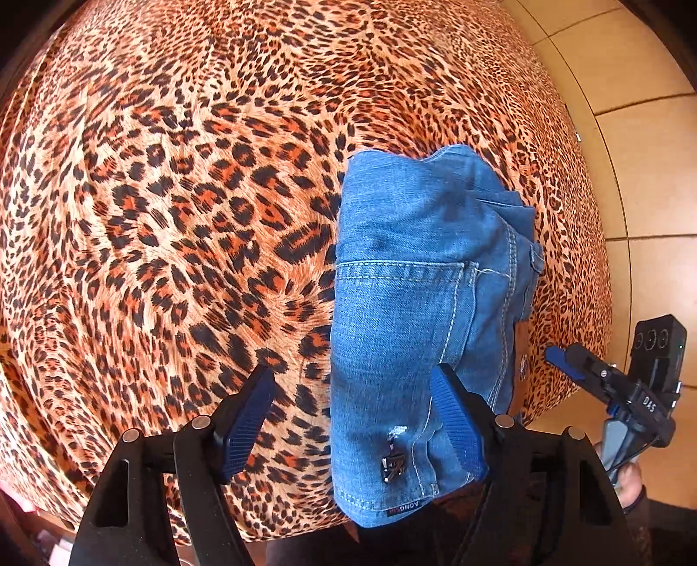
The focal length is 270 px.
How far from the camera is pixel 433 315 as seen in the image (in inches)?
5.70

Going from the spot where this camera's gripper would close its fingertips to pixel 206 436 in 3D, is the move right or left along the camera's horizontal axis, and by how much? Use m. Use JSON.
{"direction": "left", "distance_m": 0.043}

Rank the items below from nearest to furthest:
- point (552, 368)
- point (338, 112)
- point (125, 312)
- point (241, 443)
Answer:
1. point (241, 443)
2. point (125, 312)
3. point (338, 112)
4. point (552, 368)

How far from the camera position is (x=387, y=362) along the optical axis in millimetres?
141

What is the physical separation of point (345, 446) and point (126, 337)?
0.158 metres

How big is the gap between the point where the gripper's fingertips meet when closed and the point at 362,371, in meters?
0.013

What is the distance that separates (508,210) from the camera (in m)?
0.205

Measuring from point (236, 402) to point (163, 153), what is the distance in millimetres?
172

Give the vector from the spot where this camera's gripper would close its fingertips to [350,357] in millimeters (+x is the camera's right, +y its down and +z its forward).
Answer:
(0, -2, 10)

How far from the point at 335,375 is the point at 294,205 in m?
0.111

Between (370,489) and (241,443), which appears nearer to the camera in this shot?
(241,443)

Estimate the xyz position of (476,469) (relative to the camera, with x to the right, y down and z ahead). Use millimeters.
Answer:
(37, 51, 61)

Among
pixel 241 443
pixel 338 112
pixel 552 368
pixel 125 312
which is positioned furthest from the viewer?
pixel 552 368

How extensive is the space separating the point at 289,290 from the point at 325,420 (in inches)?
3.85

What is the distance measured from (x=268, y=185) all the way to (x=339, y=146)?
0.062 metres

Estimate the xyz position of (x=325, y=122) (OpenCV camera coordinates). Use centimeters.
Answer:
(-1.9, -13.3, 17.4)

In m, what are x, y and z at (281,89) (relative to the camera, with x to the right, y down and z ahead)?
(-0.055, -0.164, 0.161)

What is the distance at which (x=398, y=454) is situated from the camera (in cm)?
15.1

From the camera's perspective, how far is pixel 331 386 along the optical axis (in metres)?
0.149

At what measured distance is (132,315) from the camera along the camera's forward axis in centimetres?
13.2

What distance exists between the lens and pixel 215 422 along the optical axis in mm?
71

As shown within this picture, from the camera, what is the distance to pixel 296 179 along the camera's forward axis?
0.555 ft

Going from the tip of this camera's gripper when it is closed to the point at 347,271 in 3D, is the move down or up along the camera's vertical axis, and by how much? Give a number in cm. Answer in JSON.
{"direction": "up", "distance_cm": 4.8}

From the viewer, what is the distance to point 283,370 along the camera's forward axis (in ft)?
0.558

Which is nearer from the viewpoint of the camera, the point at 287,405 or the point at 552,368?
the point at 287,405

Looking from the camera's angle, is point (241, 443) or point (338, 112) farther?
point (338, 112)

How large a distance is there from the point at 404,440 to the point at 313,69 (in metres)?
0.295
